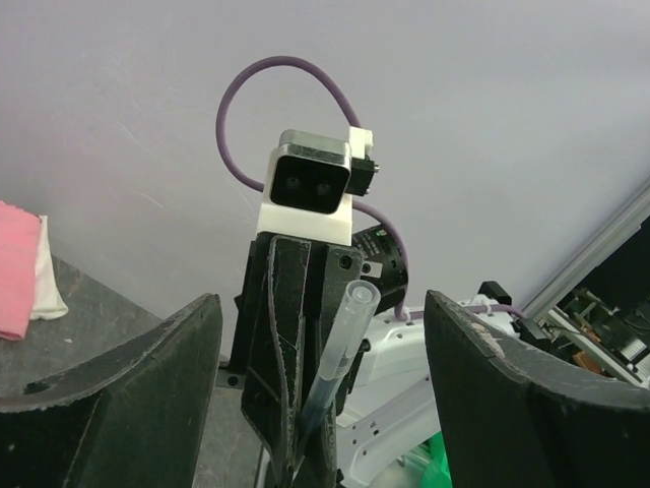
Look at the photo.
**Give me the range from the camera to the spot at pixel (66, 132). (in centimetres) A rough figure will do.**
70 centimetres or so.

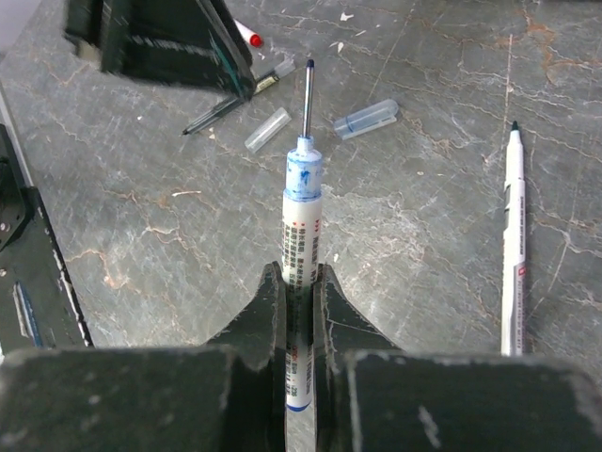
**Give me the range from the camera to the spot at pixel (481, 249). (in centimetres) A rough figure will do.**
22 centimetres or so.

